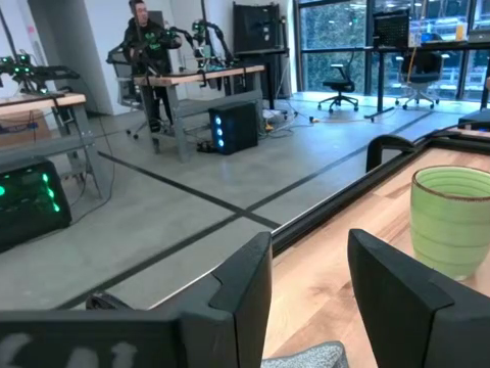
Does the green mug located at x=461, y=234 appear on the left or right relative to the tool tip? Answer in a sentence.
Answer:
Aligning the TCP with the green mug located at x=461, y=234 requires a shift to the right.
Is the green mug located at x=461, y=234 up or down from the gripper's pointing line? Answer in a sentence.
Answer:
In the gripper's own frame, pointing straight at the green mug located at x=461, y=234 requires the gripper to move down.
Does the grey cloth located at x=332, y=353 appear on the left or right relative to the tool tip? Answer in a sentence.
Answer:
Aligning the TCP with the grey cloth located at x=332, y=353 requires a shift to the right.
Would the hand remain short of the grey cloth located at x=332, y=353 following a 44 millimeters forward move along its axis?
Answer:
Yes.
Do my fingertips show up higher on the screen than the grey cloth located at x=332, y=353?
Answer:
Yes.
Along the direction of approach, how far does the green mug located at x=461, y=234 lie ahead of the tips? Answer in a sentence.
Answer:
Ignoring sideways offset, the green mug located at x=461, y=234 is ahead of the fingertips along the approach axis by 7.2 inches.
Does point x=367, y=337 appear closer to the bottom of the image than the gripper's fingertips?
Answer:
Yes.
